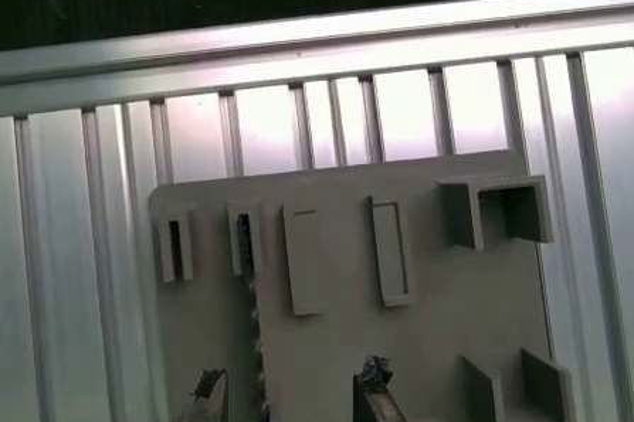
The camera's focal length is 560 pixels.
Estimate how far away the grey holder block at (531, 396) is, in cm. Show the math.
True span ≈ 5.1 cm
Edges: (467, 405), (571, 391)
Apparent span = sqrt((571 - 467)^2 + (405 - 391)^2) = 105 px
Distance = focal length * true span / apparent span = 560 * 5.1 / 105 = 27.2 cm
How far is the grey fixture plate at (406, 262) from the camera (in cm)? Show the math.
True span ≈ 20.8 cm
Edges: (163, 343), (542, 301)
Apparent span = sqrt((542 - 163)^2 + (343 - 301)^2) = 381 px
Distance = focal length * true span / apparent span = 560 * 20.8 / 381 = 30.6 cm
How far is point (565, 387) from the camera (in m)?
0.26
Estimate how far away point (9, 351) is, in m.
0.31
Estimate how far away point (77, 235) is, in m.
0.32
